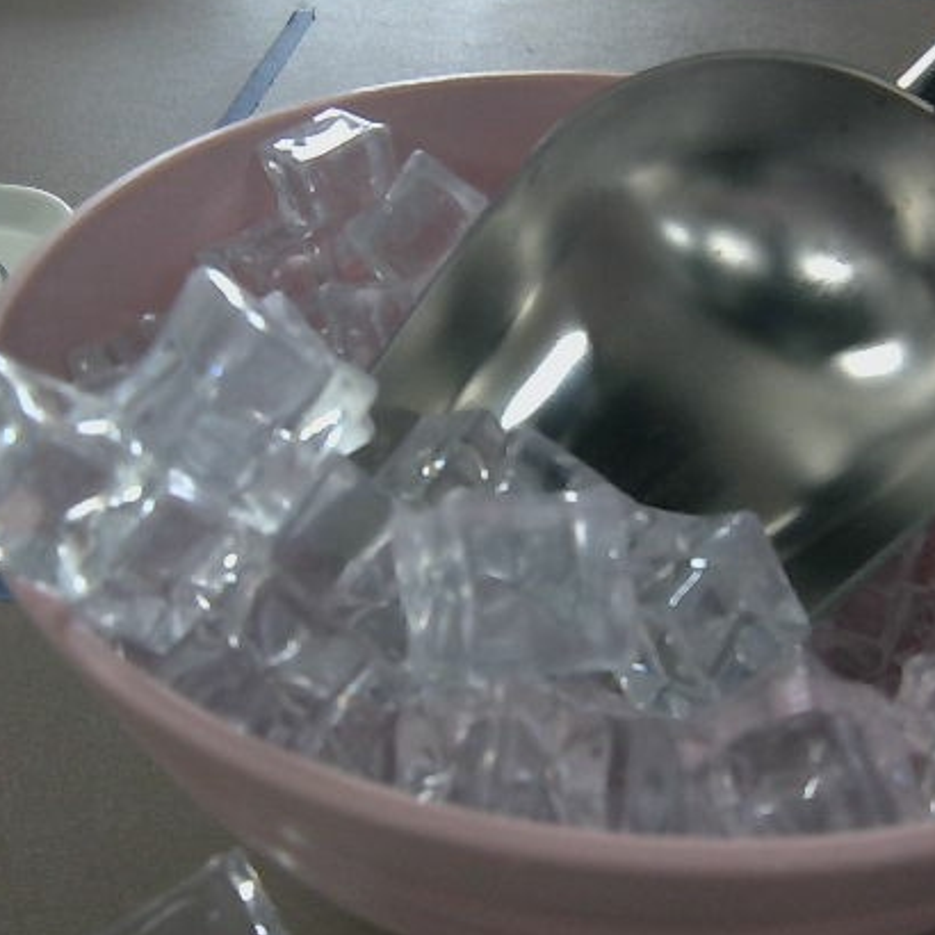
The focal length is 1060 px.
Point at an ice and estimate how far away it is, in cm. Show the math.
Location: (331, 165)
Edges: (276, 194), (390, 137)
Size in pixels = sqrt((390 - 276)**2 + (194 - 137)**2) = 127 px
Actual size ~ 2.7 cm
Depth = focal length * actual size / size in pixels = 1060 * 2.7 / 127 = 22.5 cm
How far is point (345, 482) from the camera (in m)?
0.164
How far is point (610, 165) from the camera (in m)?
0.199
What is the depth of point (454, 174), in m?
0.228
